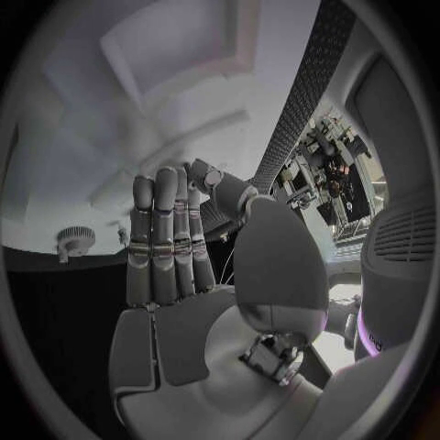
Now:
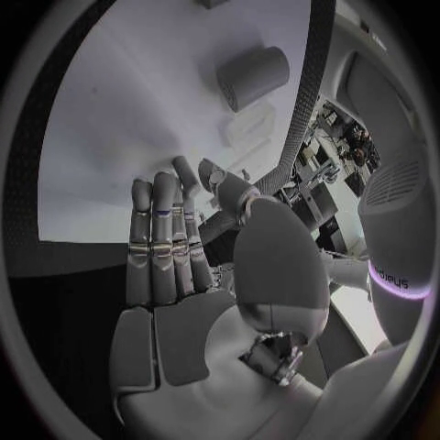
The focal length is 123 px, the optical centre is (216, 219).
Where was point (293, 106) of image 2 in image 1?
[298, 68]
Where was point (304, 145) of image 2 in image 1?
[284, 166]
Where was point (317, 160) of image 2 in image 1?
[294, 185]
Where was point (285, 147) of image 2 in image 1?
[269, 150]
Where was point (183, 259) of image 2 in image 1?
moved
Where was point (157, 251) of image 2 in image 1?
moved
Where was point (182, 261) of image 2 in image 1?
moved
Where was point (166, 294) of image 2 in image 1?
on the gripper
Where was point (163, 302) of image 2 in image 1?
on the gripper
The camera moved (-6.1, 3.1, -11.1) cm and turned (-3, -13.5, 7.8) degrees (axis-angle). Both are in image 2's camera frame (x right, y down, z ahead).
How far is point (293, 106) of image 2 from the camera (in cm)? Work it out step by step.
Same point in image 1: (298, 68)
Lens distortion: too large to triangulate
Depth by eye ≈ 15.0 cm
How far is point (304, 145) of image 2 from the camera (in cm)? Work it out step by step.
Same point in image 1: (284, 166)
Lens distortion: too large to triangulate
Depth by eye ≈ 106.4 cm
